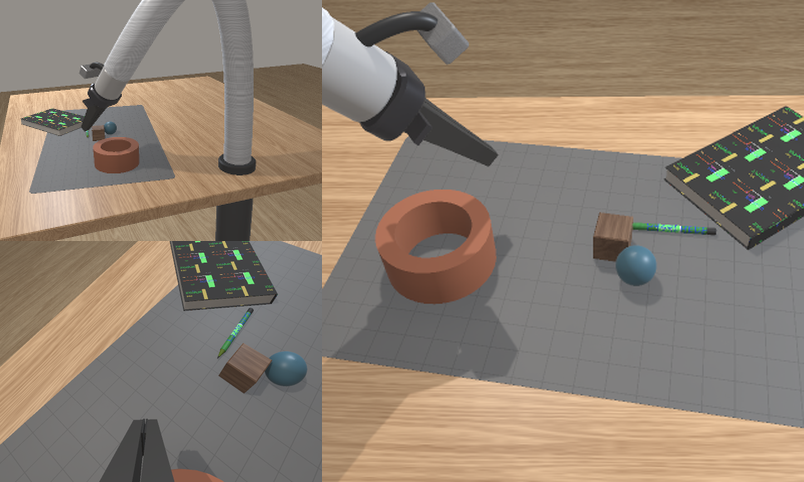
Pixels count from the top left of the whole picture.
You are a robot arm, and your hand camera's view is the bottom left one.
- whether the cube located at [244, 368] is farther from the viewer than the pen located at [235, 332]
Format: JSON
- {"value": false}
- Find the distance between the book located at [218, 268] and the camera. In cm, please. Format: JSON
- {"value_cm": 31.4}
- Compute the depth of the ball located at [286, 368] in camera coordinates. In cm, please. Format: JSON
- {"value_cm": 20.8}
